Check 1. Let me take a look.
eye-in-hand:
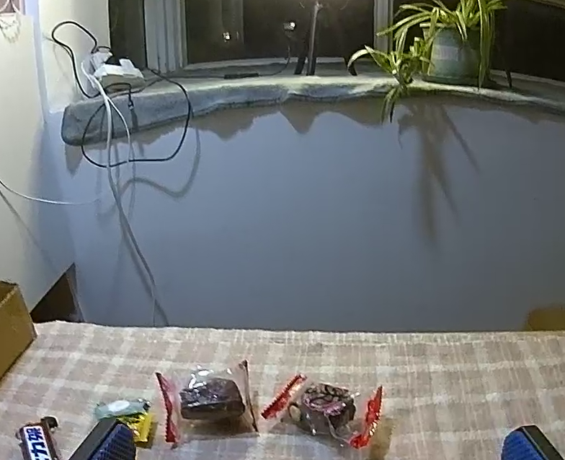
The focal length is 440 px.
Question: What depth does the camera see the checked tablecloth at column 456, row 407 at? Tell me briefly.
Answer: Around 310 mm.

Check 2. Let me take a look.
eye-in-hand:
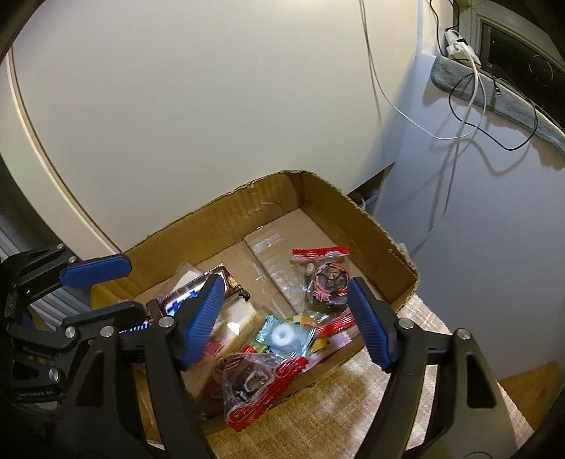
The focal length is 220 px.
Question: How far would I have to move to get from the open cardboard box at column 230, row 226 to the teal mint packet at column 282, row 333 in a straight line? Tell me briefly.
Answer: Estimated: 122 mm.

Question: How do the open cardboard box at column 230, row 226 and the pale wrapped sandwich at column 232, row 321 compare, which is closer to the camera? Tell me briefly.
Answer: The pale wrapped sandwich, it seems.

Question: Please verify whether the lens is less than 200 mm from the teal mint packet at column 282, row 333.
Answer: Yep

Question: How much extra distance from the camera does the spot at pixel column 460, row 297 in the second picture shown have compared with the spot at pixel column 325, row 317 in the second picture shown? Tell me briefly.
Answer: Around 337 mm, I think.

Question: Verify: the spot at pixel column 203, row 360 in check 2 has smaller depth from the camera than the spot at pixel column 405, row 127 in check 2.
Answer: Yep

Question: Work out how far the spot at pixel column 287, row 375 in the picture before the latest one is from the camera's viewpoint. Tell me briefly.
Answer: Approximately 360 mm.

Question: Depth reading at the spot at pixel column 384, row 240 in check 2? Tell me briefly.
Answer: Depth: 161 mm.

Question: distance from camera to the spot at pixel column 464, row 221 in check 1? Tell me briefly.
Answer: Depth: 768 mm.

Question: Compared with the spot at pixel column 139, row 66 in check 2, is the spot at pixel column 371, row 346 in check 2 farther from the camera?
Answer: Nope

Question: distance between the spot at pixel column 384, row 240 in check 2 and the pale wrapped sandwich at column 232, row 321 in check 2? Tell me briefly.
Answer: Somewhere around 135 mm.

